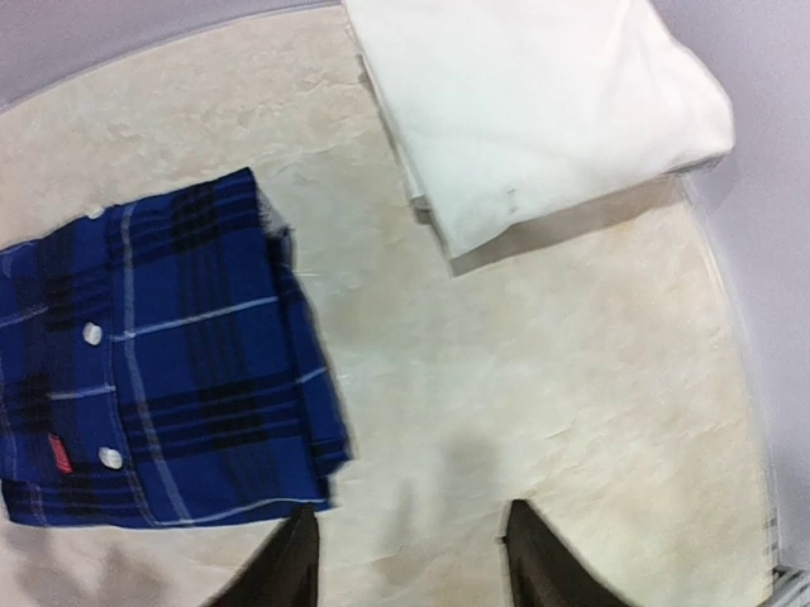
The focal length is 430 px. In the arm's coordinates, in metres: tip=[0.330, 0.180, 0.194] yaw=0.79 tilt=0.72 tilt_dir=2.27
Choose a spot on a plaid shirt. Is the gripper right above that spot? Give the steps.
Plaid shirt: pixel (170, 401)
Spot straight below the gripper: (388, 461)
Error right in the image ≈ -0.131 m
Error up in the image ≈ 0.034 m
Image right, in the arm's axes = (cos(yaw), sin(yaw)) = (cos(0.79), sin(0.79)) = (0.704, 0.710)
Image up, in the arm's axes = (-sin(yaw), cos(yaw)) = (-0.710, 0.704)
Move = error right × image right + error up × image up = -0.131 × (0.704, 0.710) + 0.034 × (-0.710, 0.704) = (-0.116, -0.069) m
Target = tip + move = (0.330, 0.180) + (-0.116, -0.069) = (0.214, 0.111) m
Distance to move = √((-0.116)² + (-0.069)²) = 0.135 m
Lined up (within 0.02 m)? 0.135 ≥ 0.02, so no
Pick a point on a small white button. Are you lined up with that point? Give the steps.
Small white button: pixel (110, 458)
Spot straight below the gripper: (388, 461)
Error right in the image ≈ -0.173 m
Error up in the image ≈ -0.006 m
Image right, in the arm's axes = (cos(yaw), sin(yaw)) = (cos(0.79), sin(0.79)) = (0.704, 0.710)
Image up, in the arm's axes = (-sin(yaw), cos(yaw)) = (-0.710, 0.704)
Move = error right × image right + error up × image up = -0.173 × (0.704, 0.710) + (-0.006) × (-0.710, 0.704) = (-0.118, -0.127) m
Target = tip + move = (0.330, 0.180) + (-0.118, -0.127) = (0.212, 0.053) m
Distance to move = √((-0.118)² + (-0.127)²) = 0.173 m
Lined up (within 0.02 m)? 0.173 ≥ 0.02, so no
